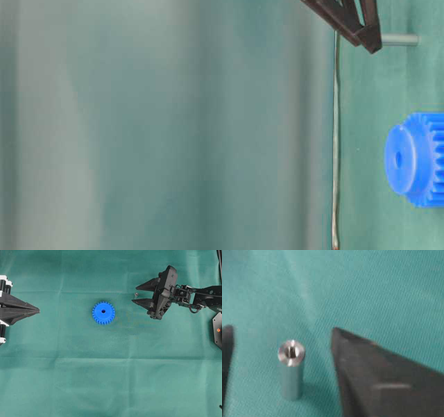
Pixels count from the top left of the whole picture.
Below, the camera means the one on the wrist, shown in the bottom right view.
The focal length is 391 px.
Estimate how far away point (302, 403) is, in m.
0.20
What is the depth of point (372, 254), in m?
0.25
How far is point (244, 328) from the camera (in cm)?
22.4
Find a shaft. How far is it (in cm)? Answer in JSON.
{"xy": [290, 370], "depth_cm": 17.2}
